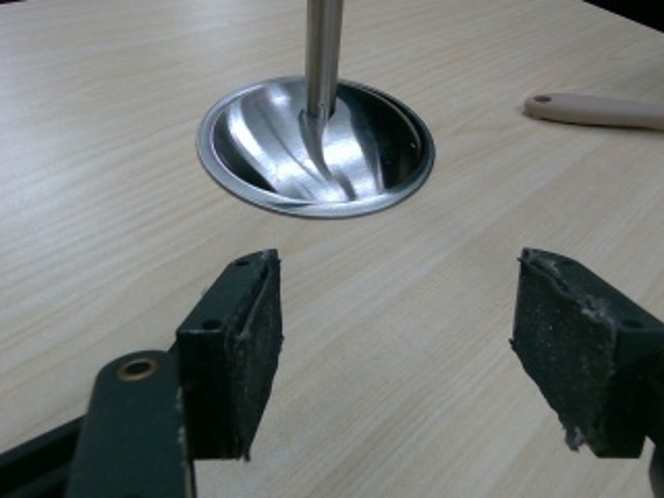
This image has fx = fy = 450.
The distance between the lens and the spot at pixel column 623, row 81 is 38.1 cm.
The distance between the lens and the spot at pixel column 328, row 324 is 19.5 cm.
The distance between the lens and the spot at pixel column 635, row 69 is 40.1 cm.
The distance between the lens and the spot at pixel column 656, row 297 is 21.8 cm.
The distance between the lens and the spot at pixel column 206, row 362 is 7.0 cm.
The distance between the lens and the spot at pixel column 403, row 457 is 15.9 cm.
